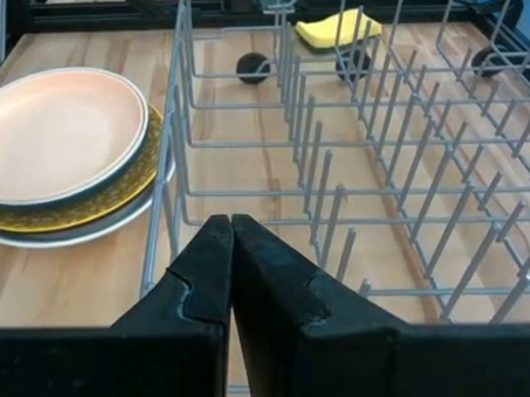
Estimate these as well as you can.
side offset from the gripper to the yellow patterned plate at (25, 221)	0.159m to the left
